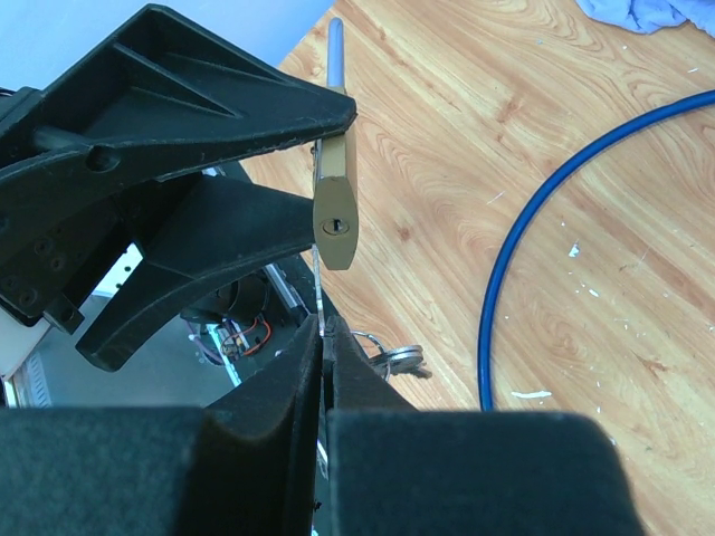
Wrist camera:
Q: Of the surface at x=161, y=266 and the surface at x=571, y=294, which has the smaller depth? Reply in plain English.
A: Looking at the surface at x=161, y=266 and the surface at x=571, y=294, the camera sits closer to the surface at x=161, y=266.
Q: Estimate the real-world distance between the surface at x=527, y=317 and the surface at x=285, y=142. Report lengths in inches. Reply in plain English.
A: The estimated distance from the surface at x=285, y=142 to the surface at x=527, y=317 is 14.2in.
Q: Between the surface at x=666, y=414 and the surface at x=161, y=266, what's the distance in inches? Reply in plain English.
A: The vector from the surface at x=666, y=414 to the surface at x=161, y=266 has a length of 15.6in.
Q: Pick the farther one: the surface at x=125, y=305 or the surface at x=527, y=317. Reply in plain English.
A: Of the surface at x=125, y=305 and the surface at x=527, y=317, the one with the larger depth is the surface at x=527, y=317.
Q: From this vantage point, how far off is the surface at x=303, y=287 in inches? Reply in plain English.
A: The surface at x=303, y=287 appears at a camera distance of 23.7in.
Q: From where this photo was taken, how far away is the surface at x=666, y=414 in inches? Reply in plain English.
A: The range from the camera to the surface at x=666, y=414 is 15.2in.
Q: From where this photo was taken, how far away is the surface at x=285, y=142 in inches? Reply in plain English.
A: Measured from the camera, the surface at x=285, y=142 is 6.1in away.
